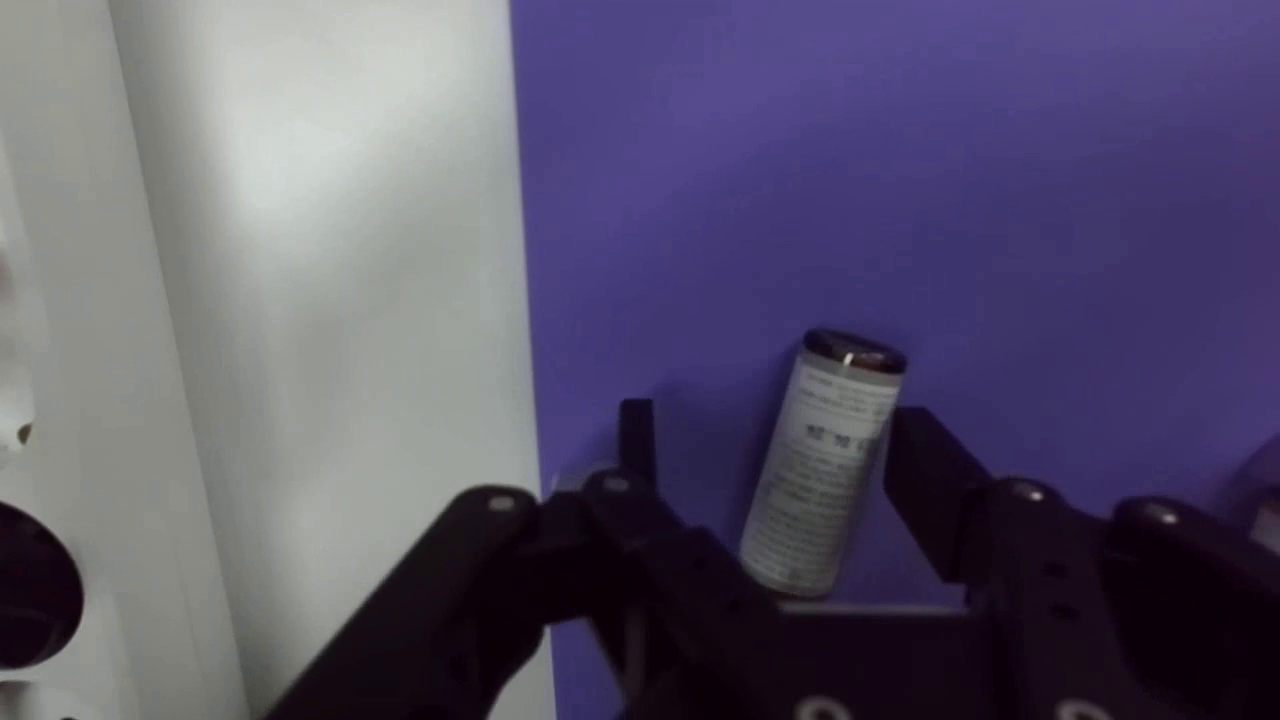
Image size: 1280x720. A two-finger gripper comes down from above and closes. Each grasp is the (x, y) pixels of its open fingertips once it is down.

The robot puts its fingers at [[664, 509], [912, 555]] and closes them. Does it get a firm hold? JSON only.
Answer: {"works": true}

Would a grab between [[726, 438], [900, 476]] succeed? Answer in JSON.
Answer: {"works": true}

